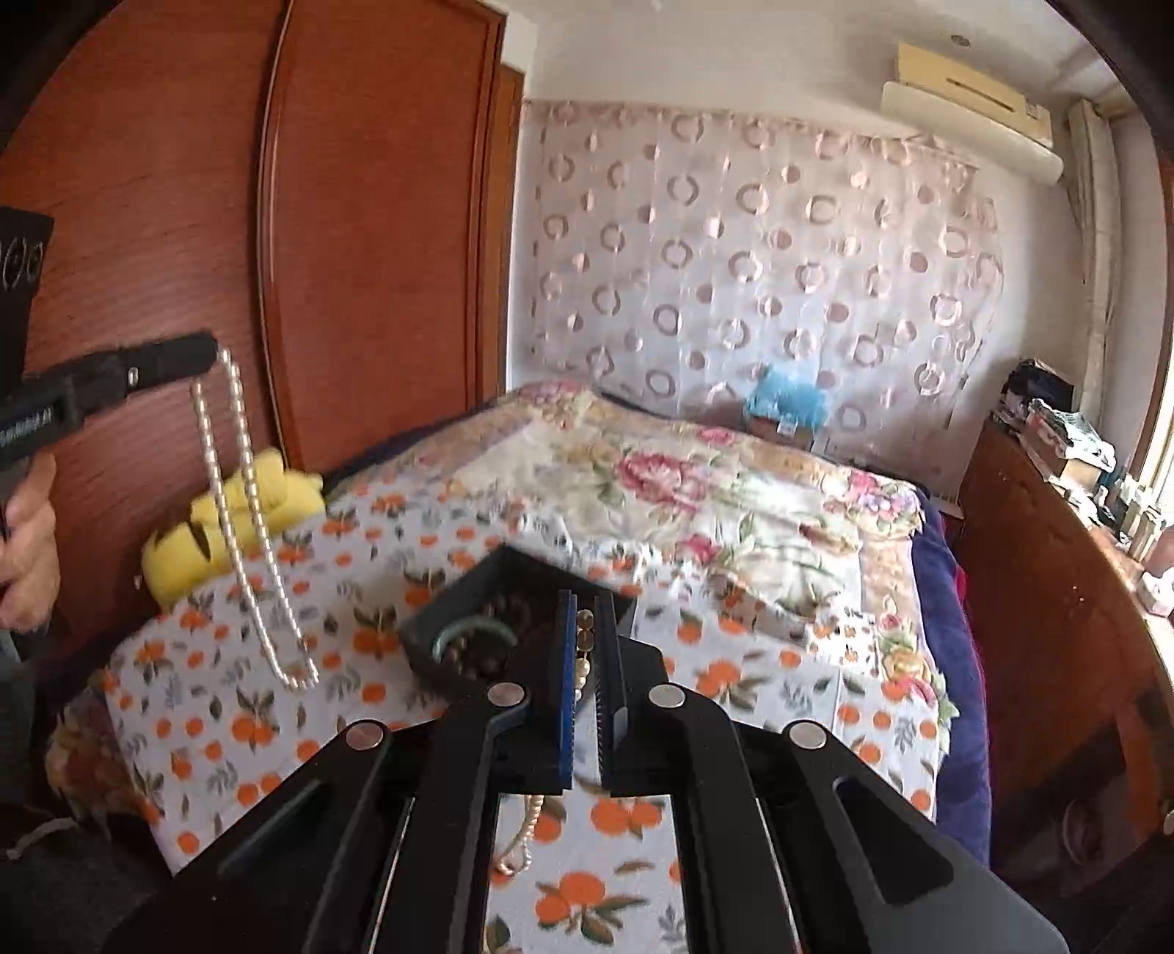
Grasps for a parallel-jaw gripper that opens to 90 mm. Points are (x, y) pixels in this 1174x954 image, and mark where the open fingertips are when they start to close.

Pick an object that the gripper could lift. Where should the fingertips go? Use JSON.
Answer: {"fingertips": [[306, 642], [309, 712]]}

